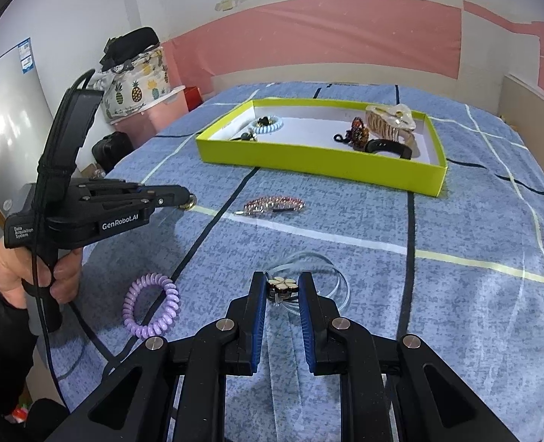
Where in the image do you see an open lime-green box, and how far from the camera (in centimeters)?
[320,160], 21.1 centimeters

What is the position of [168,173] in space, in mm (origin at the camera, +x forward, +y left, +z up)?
(284, 139, 63)

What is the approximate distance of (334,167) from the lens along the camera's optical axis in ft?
0.685

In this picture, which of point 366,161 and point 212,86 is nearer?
point 366,161

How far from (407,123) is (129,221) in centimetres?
29.7

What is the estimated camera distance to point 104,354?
117 millimetres

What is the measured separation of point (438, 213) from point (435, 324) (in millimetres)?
102

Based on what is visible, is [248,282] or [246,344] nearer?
[246,344]

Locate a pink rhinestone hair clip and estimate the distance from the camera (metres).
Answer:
(271, 205), 0.200 metres

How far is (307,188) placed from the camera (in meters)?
0.215

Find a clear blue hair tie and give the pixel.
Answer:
(320,269)

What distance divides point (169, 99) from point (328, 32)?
1.066 m

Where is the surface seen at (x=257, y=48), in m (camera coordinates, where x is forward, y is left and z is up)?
(1.248, 0.108, 1.162)

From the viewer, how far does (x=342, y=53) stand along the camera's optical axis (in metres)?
1.066

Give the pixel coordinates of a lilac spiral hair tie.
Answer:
(151, 305)

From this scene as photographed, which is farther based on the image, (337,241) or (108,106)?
(108,106)

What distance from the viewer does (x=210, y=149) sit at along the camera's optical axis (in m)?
0.262

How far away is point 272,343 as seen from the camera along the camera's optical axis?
122 millimetres

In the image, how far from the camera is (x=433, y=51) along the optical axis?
775 millimetres

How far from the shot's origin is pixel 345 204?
0.192 meters

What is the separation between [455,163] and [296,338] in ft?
0.864
